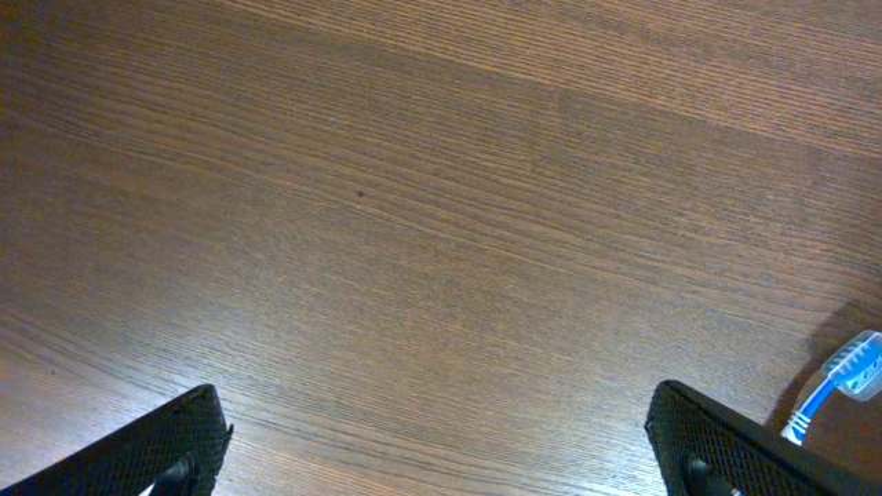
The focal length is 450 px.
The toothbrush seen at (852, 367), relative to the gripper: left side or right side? Right.
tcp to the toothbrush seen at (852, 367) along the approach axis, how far Around 0.125 metres.
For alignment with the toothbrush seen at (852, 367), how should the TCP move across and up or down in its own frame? 0.232 metres to the right, 0.098 metres down.
